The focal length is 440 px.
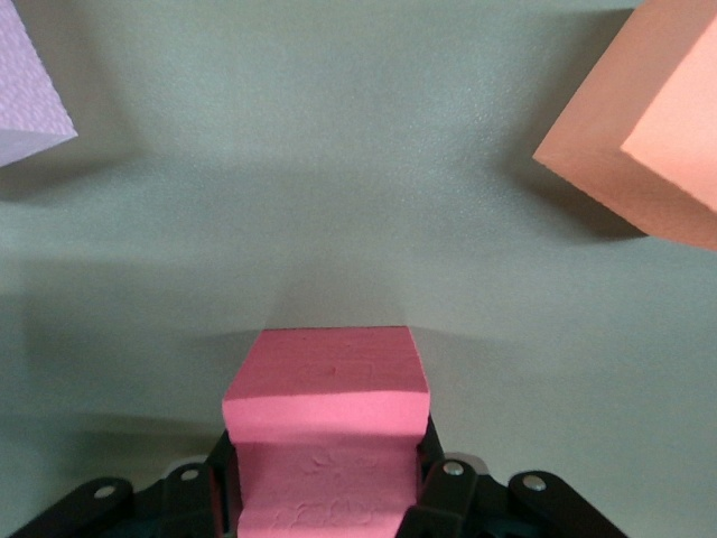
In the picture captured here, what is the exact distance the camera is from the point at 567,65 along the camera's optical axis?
0.509 ft

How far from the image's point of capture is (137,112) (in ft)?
0.53

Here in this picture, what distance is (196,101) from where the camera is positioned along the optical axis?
0.16 metres

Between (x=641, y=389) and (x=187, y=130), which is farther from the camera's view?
(x=641, y=389)

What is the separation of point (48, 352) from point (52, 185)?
0.07 meters

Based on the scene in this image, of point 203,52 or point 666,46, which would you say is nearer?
point 666,46

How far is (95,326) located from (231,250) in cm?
6.9

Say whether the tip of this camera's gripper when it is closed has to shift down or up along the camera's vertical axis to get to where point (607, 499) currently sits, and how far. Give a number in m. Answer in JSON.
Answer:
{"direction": "down", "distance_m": 0.047}

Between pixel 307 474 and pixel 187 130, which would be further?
pixel 187 130

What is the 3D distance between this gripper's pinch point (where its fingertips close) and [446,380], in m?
0.05

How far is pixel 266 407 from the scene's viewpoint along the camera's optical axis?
0.12 metres

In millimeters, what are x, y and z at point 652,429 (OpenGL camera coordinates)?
(130, -71, -191)

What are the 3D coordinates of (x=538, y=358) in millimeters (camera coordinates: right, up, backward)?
(75, -37, -184)

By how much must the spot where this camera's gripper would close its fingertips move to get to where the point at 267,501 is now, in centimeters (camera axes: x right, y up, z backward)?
(-1.6, -0.7, 4.0)

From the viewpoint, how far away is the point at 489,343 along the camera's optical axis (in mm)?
183

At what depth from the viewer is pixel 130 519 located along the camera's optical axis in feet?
0.34

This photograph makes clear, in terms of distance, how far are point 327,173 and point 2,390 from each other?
6.80 inches

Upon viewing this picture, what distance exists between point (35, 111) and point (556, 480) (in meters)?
0.20

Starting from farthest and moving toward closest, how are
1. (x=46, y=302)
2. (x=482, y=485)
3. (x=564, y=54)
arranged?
(x=46, y=302), (x=564, y=54), (x=482, y=485)

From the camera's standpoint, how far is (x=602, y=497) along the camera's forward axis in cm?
19.9

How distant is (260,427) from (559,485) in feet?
0.26

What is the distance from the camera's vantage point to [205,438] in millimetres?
194

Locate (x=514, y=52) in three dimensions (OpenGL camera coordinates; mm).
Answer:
(55, 79, -155)

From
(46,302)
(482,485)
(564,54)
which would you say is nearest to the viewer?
(482,485)

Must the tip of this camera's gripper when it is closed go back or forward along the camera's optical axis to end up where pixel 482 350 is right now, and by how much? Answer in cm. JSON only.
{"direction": "forward", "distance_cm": 2.0}

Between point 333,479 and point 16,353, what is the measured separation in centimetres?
15.6

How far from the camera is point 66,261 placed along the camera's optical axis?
0.18 meters
